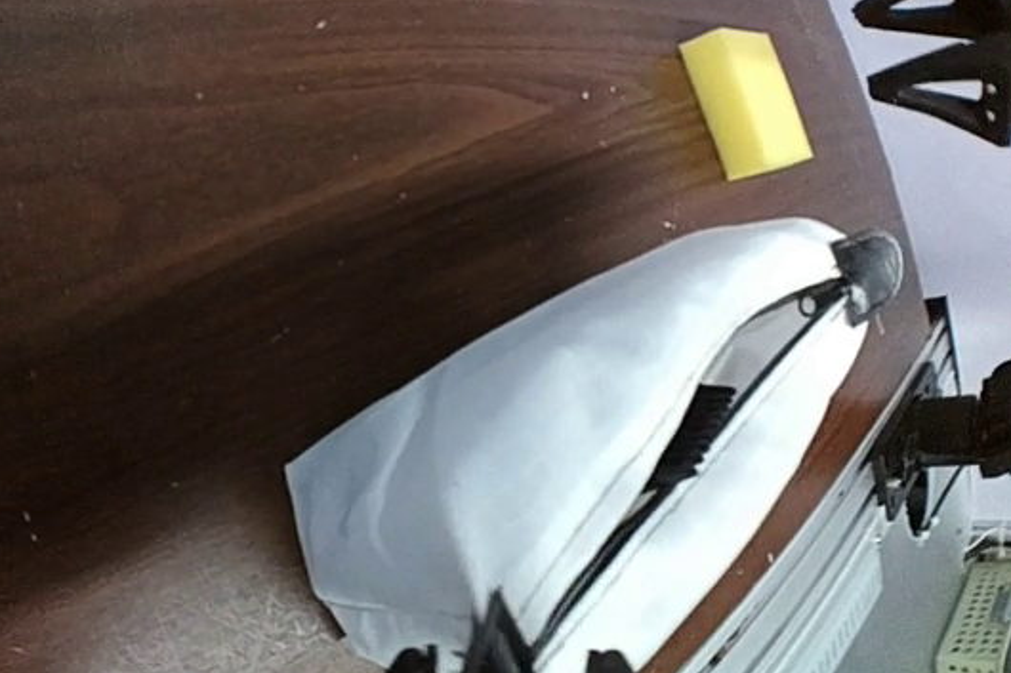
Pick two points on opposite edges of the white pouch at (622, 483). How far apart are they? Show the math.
True span: about 8.4 cm
Edges: (519, 318), (697, 603)
Span in pixels = sqrt((697 - 519)^2 + (603 - 318)^2) = 336 px
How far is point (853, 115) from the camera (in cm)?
51.9
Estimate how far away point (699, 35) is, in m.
0.359
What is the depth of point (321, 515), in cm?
15.8
